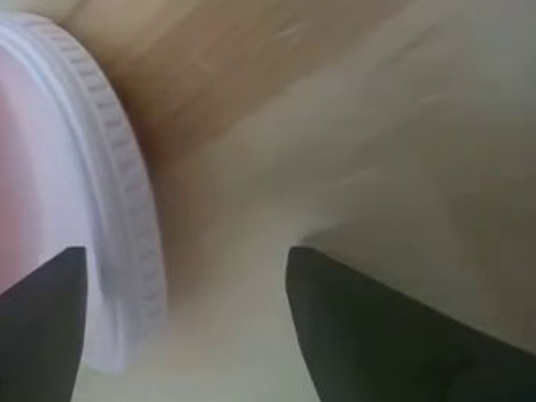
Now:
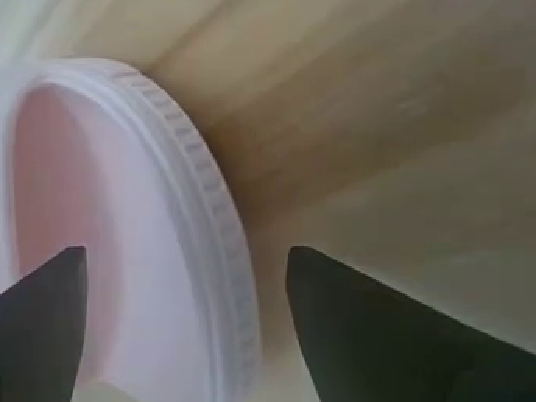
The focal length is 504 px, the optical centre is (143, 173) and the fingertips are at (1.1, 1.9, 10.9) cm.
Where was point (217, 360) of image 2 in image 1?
[118, 310]
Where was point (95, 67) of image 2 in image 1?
[9, 17]
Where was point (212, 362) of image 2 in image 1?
[114, 311]
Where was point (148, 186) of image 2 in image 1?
[60, 146]
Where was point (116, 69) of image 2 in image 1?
[30, 19]
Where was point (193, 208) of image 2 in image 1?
[102, 169]
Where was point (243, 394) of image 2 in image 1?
[146, 340]
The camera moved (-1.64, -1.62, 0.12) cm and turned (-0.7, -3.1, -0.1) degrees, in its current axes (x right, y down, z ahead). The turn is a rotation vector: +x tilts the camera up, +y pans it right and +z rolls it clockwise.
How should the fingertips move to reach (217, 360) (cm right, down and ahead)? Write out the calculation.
Match in image 1: (118, 310)
Lens distortion: small
With the camera's turn undone = (118, 310) rotated by (0.7, 3.1, 0.1) degrees = (145, 303)
Shift in x = 145 - 217 = -72 px
Pixels from centre = 145 - 143 = 2 px
Depth = (focal length * move right - pixels from centre * move ahead) / shift = (504 * (-1.64) - 2 * 0.12) / (-72) = (-826.56 - 0.24) / (-72) = -826.8 / (-72) = 11.5 cm
Right of the camera = (x - centre x) * depth / focal length = (217 - 143) * 11.5 / 504 = 1.7 cm
Down from the camera = (y - centre y) * depth / focal length = (360 - 173) * 11.5 / 504 = 4.3 cm
From the fingertips = (right, down, depth) - fingertips = (1.7, 4.3, 11.5) - (1.1, 1.9, 10.9) = (0.6, 2.4, 0.6) cm
Between the fingers? no
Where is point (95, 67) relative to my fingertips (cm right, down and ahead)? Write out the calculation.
Match in image 1: (9, 17)
Lens distortion: small
With the camera's turn undone = (9, 17) rotated by (0.7, 3.1, 0.1) degrees = (38, 12)
Shift in x = 38 - 95 = -57 px
Pixels from centre = 38 - 143 = -105 px
Depth = (focal length * move right - pixels from centre * move ahead) / shift = (504 * (-1.64) - (-105) * 0.12) / (-57) = (-826.56 - (-12.6)) / (-57) = -813.96 / (-57) = 14.3 cm
Right of the camera = (x - centre x) * depth / focal length = (95 - 143) * 14.3 / 504 = -1.4 cm
Down from the camera = (y - centre y) * depth / focal length = (67 - 173) * 14.3 / 504 = -3.0 cm
From the fingertips = (right, down, depth) - fingertips = (-1.4, -3.0, 14.3) - (1.1, 1.9, 10.9) = (-2.5, -4.9, 3.4) cm
Between the fingers? no
